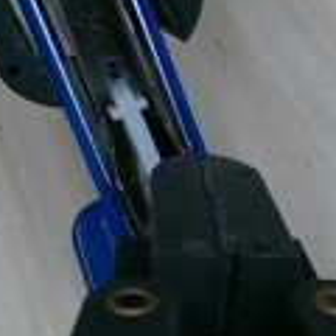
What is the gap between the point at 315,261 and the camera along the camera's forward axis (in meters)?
0.166

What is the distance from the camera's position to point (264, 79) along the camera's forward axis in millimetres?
189

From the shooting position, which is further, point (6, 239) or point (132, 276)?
point (6, 239)

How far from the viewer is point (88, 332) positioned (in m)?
0.065

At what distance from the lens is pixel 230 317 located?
7.8 cm

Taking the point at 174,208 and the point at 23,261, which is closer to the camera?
the point at 174,208

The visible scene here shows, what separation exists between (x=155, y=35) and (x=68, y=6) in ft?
0.052

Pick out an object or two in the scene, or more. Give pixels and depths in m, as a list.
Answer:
- white pusher (130,113): 0.110 m

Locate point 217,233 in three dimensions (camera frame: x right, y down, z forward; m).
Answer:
(0.006, 0.009, 0.082)

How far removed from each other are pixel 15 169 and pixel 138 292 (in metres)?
0.117

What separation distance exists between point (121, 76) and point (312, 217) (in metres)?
0.085

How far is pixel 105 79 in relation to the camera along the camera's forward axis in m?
0.107

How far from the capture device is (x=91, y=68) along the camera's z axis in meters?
0.107

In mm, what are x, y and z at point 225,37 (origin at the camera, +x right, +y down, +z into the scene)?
(18, -42, 195)

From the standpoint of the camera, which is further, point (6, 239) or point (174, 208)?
point (6, 239)

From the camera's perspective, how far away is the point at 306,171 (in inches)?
6.93

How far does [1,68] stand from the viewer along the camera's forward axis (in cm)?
12.1

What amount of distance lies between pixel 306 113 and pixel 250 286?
0.379ft
